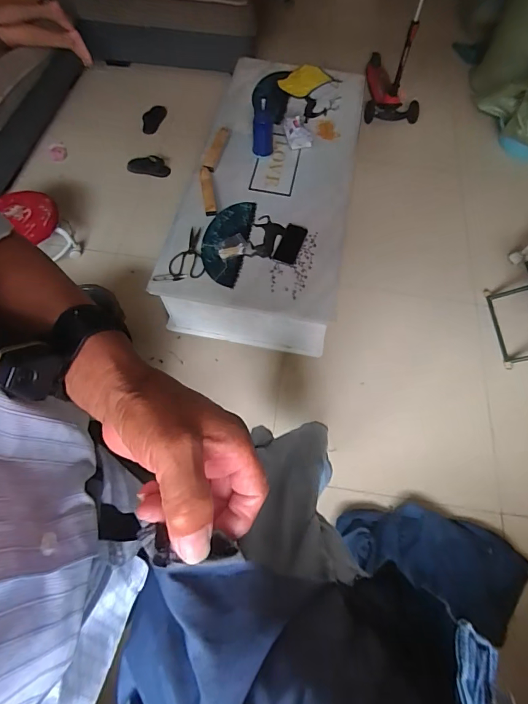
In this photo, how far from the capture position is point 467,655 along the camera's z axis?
19.5cm

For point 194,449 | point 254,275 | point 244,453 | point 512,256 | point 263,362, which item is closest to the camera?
point 194,449

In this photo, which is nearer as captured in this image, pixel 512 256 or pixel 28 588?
pixel 28 588

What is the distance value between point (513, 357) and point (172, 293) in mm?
1394

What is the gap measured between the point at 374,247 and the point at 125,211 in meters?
1.308

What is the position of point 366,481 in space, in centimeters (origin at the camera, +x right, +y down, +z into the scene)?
(36.2, 43.8, 142.8)

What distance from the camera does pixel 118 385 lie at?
10.49 inches

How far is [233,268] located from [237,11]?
1635 millimetres

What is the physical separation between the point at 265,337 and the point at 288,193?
1.811ft

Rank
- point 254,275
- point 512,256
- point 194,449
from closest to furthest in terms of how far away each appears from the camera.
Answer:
point 194,449 < point 254,275 < point 512,256

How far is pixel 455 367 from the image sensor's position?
1.636m

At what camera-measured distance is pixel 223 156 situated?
1.436 metres

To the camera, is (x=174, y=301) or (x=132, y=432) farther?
(x=174, y=301)

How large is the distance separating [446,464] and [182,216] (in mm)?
1307

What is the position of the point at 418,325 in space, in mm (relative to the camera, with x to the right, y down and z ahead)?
(672, -128, 1650)

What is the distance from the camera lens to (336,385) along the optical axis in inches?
60.64

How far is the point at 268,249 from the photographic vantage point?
1.284m

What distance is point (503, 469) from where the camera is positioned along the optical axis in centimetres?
149.8

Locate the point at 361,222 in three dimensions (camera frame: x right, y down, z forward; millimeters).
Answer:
(405, -544, 1523)

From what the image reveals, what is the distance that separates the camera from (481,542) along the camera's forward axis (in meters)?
1.351

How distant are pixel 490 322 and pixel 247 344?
1075 mm

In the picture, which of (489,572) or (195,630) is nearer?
(195,630)

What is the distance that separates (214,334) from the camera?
1.484m
